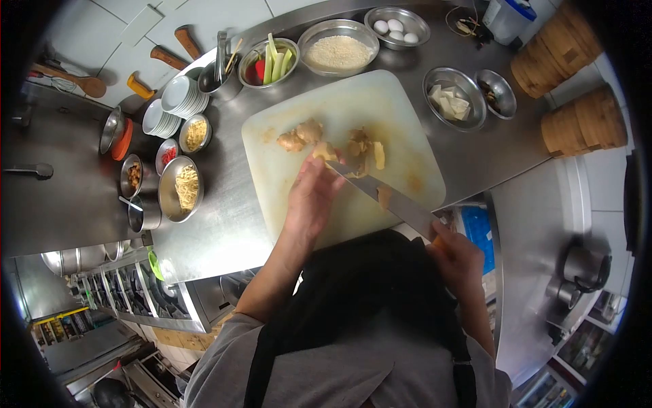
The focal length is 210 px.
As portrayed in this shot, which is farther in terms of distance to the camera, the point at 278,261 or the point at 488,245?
the point at 488,245

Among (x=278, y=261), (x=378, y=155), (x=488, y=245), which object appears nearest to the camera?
(x=278, y=261)

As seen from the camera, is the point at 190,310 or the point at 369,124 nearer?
the point at 369,124

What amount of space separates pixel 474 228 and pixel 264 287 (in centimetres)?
72.2

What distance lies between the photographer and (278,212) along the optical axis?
0.446 metres

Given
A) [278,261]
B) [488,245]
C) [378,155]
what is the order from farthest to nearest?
[488,245] → [378,155] → [278,261]

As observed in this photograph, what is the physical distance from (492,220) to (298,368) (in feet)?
1.807

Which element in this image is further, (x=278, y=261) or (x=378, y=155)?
(x=378, y=155)

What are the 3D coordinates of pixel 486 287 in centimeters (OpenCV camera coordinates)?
(71.1, 36.2, 63.5)

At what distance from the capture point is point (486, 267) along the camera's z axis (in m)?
0.631

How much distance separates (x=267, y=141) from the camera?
450mm

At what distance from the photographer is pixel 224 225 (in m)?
0.495

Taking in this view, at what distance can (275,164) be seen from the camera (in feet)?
1.457

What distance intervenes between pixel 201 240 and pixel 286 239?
1.054 feet

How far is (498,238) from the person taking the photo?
401 millimetres

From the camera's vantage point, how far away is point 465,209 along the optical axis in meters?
0.614

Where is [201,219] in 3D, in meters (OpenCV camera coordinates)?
(-0.331, 0.046, 0.509)

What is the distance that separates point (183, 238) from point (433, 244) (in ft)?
2.088

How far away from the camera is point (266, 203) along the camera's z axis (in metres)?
0.449

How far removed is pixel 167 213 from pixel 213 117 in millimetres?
305

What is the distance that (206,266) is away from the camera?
0.504 meters

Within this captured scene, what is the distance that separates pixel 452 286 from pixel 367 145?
1.029ft

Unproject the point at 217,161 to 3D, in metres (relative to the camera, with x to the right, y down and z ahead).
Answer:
(-0.281, -0.113, 0.505)
